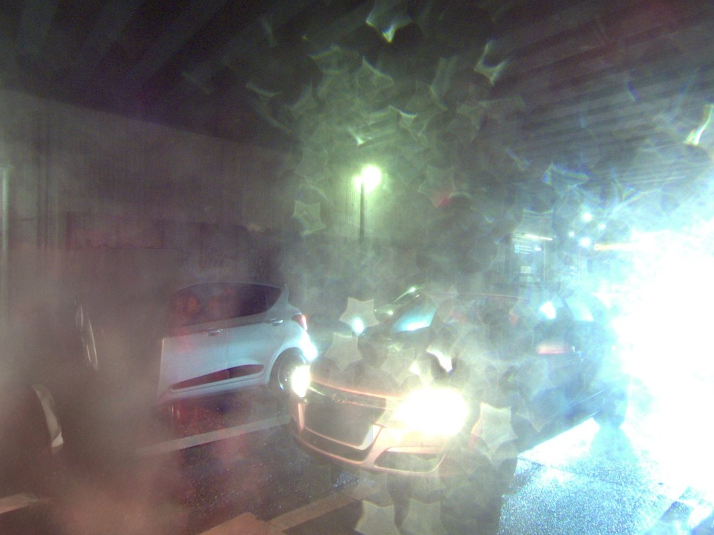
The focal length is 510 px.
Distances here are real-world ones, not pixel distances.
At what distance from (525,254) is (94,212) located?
20380 millimetres

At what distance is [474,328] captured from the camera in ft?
18.0

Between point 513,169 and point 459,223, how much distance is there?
307 cm

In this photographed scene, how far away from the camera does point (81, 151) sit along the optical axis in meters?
10.1

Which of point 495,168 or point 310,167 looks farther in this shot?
point 495,168

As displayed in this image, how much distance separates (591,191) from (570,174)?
15.3ft

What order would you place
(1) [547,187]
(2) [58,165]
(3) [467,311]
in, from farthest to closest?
(1) [547,187] → (2) [58,165] → (3) [467,311]

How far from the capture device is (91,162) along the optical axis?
10280mm

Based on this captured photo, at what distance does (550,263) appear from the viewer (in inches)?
1100

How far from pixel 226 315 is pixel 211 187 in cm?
761

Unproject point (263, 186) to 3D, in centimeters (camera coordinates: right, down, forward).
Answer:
(-257, -212, 1376)

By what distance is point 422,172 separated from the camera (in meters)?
19.8

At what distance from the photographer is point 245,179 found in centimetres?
1332

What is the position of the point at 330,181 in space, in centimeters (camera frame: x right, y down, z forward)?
(-84, -253, 1569)

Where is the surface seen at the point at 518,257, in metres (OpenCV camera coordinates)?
(7.51, -0.46, 24.95)

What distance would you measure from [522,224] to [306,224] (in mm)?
14149

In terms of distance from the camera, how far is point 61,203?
9.86 metres

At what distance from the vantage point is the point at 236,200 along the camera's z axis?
42.9 feet

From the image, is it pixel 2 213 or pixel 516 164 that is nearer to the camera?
pixel 2 213

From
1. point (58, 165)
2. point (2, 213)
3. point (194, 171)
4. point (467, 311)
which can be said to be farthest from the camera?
point (194, 171)

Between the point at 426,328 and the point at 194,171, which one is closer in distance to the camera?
the point at 426,328

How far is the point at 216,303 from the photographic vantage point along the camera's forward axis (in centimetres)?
577

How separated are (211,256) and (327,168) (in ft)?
16.0
